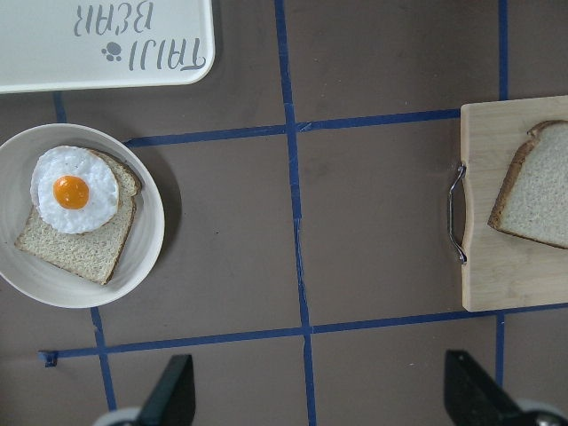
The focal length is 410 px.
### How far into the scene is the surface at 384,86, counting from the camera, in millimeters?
about 446 millimeters

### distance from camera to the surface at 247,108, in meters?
about 0.446 meters

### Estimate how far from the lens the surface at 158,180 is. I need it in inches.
about 18.0 inches

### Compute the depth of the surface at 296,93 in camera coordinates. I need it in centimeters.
about 44.5 centimeters

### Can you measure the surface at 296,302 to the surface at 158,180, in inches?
about 8.3 inches

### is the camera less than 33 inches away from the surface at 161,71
yes

